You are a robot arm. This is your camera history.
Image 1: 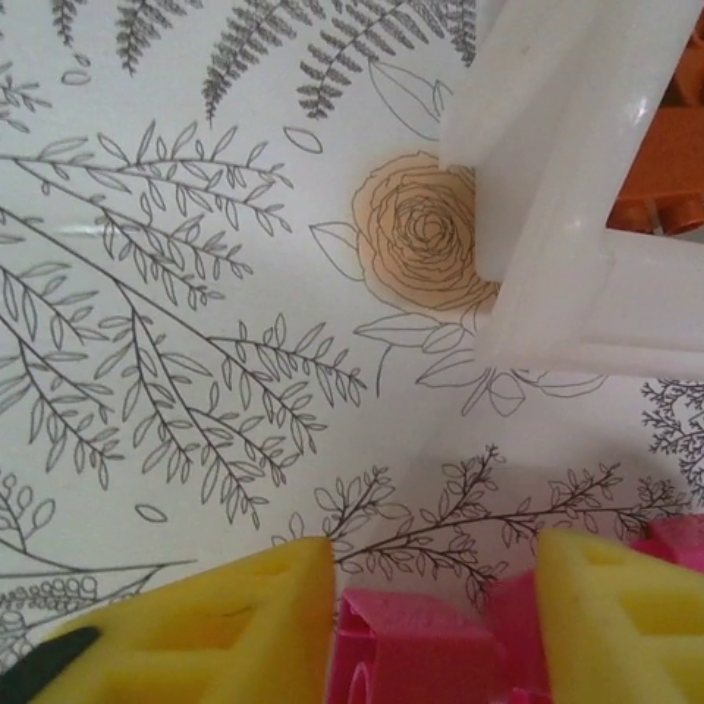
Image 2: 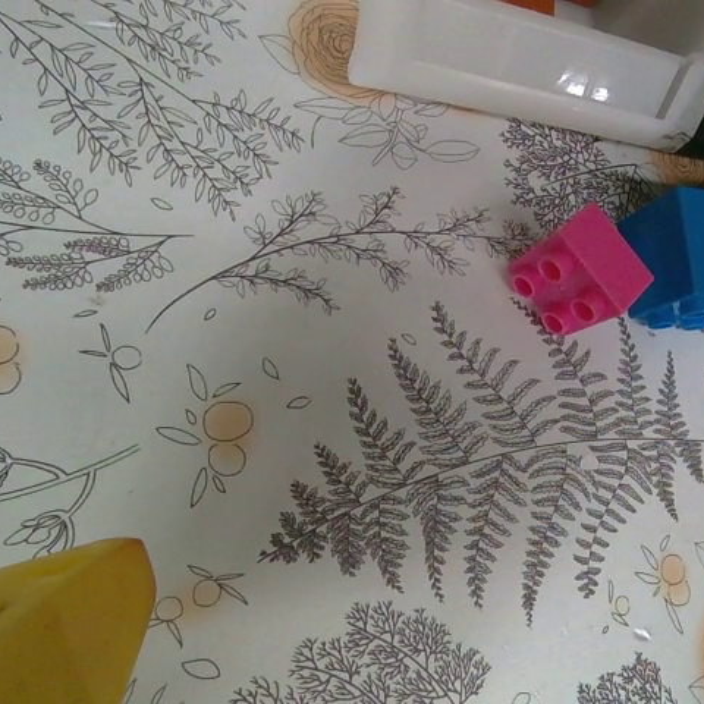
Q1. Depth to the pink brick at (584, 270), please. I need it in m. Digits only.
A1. 0.170

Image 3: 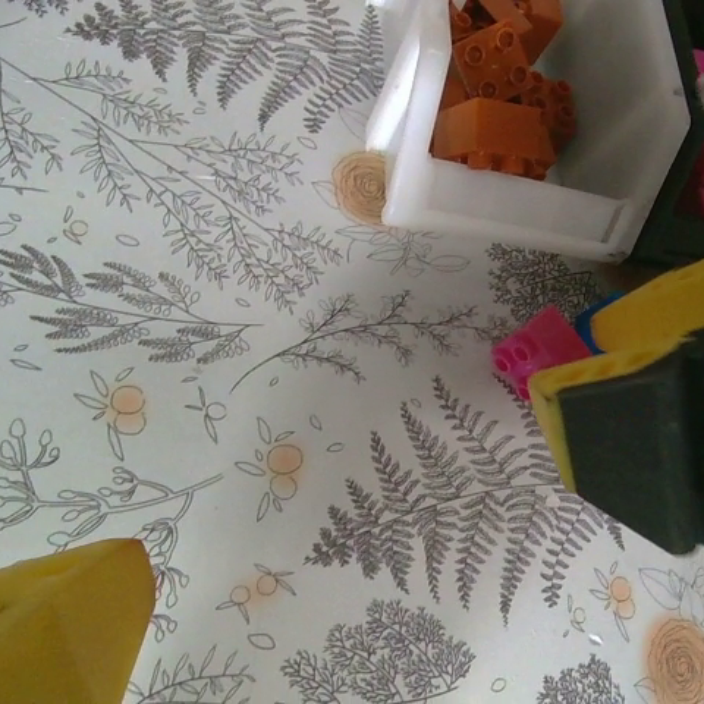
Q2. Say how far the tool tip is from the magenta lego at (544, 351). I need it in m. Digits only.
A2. 0.150

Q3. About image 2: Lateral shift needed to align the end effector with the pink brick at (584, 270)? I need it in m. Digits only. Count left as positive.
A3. -0.045

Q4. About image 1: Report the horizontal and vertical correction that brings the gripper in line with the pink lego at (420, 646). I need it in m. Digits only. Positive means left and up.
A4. (+0.002, -0.005)

